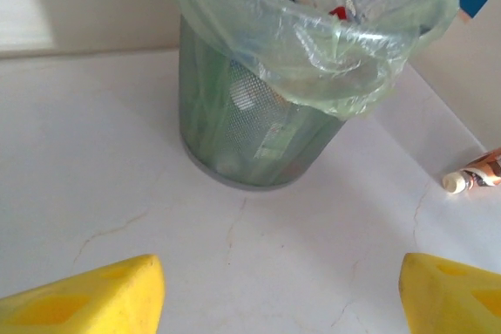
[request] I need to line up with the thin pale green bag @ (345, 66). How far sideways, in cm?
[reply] 5.1 cm right, more or less.
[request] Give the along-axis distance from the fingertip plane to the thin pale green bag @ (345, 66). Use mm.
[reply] 195 mm from the fingertips.
